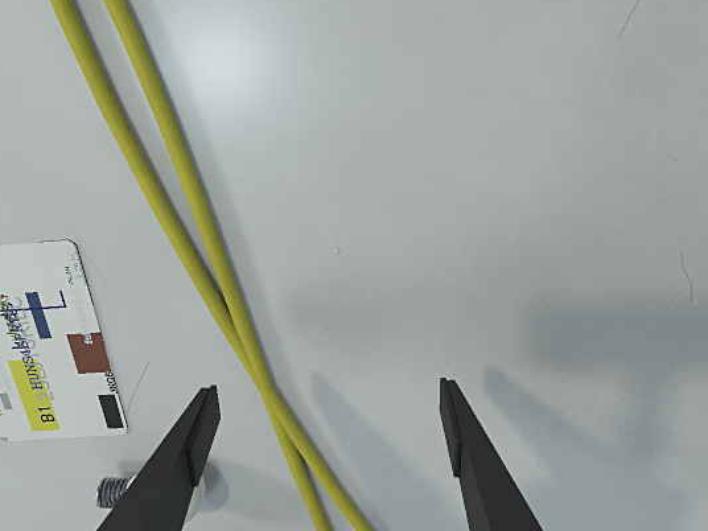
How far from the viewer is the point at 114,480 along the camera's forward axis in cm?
24.2

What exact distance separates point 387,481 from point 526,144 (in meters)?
0.153

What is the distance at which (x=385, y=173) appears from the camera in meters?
0.200

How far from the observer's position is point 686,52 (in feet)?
0.595

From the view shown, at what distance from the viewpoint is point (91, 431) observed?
0.808 feet

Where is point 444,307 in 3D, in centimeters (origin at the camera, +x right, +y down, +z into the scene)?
(3.4, 1.6, 22.0)

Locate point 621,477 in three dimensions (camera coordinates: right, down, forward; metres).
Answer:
(0.115, 0.091, 0.252)

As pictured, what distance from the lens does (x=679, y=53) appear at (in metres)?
0.182

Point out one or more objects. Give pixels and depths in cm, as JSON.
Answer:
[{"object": "card", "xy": [32, 338], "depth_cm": 22.9}]

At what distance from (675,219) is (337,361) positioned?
13.4 centimetres

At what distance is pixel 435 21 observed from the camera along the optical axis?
0.590ft

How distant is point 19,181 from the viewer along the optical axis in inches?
8.05

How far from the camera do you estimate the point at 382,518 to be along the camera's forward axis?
264 mm
